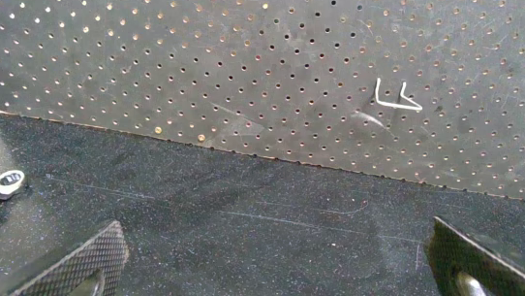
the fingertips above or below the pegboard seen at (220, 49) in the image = below
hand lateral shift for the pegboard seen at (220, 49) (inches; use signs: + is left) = 2.6
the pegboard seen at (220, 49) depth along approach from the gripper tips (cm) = 25.2
